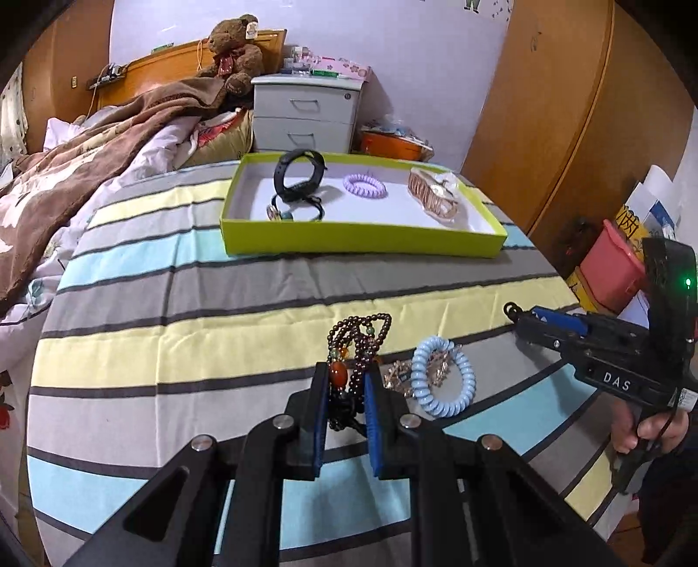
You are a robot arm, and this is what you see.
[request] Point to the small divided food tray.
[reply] small divided food tray not visible
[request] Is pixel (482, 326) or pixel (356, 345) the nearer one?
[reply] pixel (356, 345)
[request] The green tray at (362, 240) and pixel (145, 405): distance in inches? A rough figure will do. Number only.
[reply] 8
